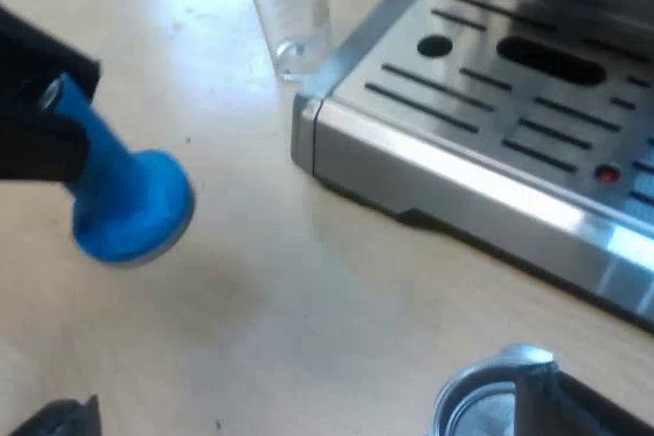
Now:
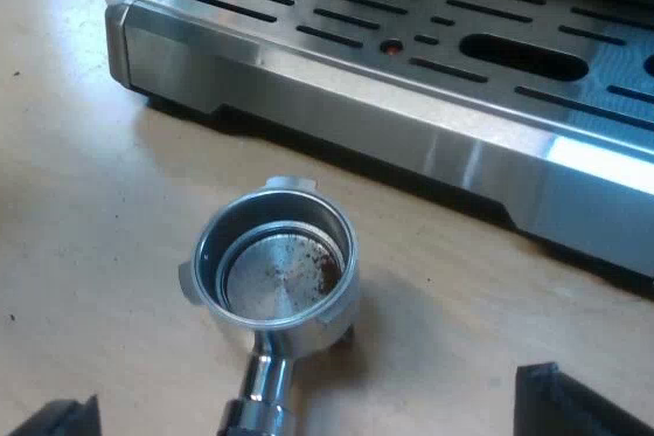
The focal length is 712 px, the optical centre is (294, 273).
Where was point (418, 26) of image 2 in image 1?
[634, 148]
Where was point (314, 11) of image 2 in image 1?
[519, 121]
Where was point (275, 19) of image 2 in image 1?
[477, 129]
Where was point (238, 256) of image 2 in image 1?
[463, 416]
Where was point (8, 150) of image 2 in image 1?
[191, 231]
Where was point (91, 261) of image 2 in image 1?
[286, 366]
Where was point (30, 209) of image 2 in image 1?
[221, 302]
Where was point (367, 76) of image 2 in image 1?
[584, 209]
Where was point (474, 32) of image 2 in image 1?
out of view
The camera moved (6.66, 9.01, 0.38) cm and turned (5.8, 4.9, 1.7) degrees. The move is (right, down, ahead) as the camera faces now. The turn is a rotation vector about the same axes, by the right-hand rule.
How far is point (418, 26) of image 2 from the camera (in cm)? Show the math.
Match in image 1: (634, 148)
Lens distortion: small
Corrected for the turn = (634, 148) rotated by (-5.8, -4.9, -1.7) degrees = (556, 216)
Shift in y = 216 − 26 = 190 px
Pixels from centre = 216 − 273 = -57 px
Depth = (focal length × move down − pixels from centre × move ahead) ÷ shift = (712 × 9.01 − (-57) × 0.38) ÷ 190 = (6415.12 − (-21.66)) ÷ 190 = 6436.78 ÷ 190 = 33.9 cm
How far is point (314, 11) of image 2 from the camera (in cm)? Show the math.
Match in image 1: (519, 121)
Lens distortion: small
Corrected for the turn = (519, 121) rotated by (-5.8, -4.9, -1.7) degrees = (447, 192)
Shift in y = 192 − 11 = 181 px
Pixels from centre = 192 − 273 = -81 px
Depth = (focal length × move down − pixels from centre × move ahead) ÷ shift = (712 × 9.01 − (-81) × 0.38) ÷ 181 = (6415.12 − (-30.78)) ÷ 181 = 6445.9 ÷ 181 = 35.6 cm
